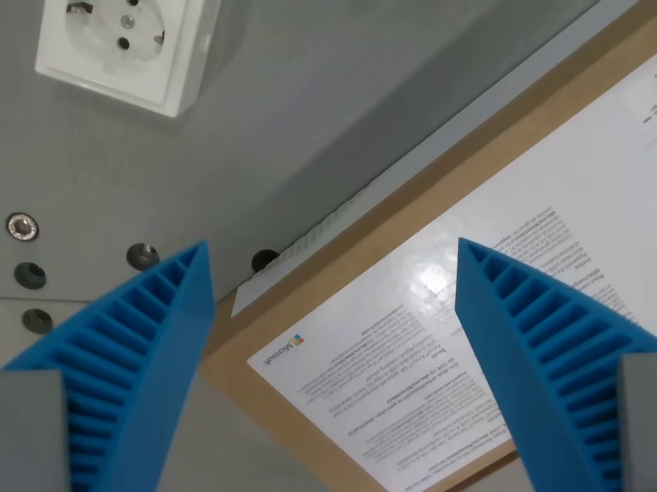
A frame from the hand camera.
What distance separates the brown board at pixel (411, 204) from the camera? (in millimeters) 277 millimeters
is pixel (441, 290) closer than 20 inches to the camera yes
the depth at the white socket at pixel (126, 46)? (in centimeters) 27.7 centimeters
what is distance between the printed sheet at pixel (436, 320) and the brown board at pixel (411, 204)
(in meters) 0.061 meters
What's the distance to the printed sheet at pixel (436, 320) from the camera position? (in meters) 0.301 meters
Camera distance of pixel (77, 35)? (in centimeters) 25.9 centimeters
